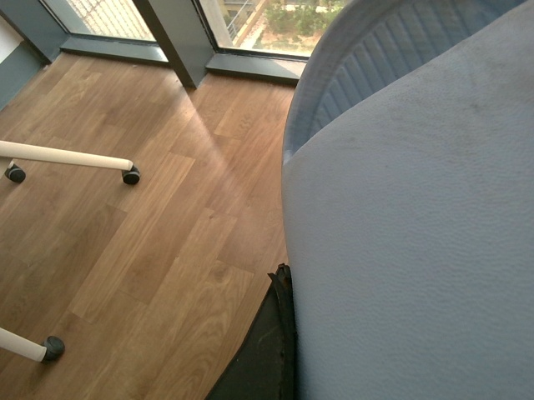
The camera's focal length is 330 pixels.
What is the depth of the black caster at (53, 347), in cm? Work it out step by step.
Physical size ≈ 5.3 cm
Edges: (53, 360), (54, 336)
Size in the image = √((54 - 53)² + (360 - 336)²) = 24 px
Depth = focal length × physical size / size in the image = 330 × 5.3 / 24 = 72.9 cm
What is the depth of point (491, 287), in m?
0.062
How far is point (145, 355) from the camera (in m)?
0.717
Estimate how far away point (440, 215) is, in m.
0.063
